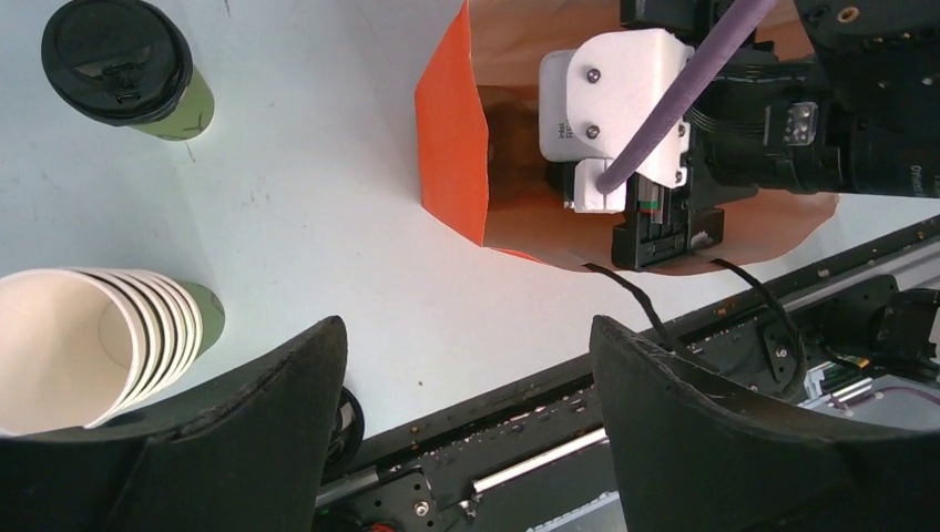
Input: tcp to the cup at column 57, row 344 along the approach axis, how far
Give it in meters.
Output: 0.060 m.
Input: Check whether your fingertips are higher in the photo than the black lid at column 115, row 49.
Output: No.
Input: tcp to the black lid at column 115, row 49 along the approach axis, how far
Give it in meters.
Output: 0.239 m.
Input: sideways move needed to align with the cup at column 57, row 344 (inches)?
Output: 9.5 in to the left.
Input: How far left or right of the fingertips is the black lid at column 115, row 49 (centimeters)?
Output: 24.1 cm to the left.
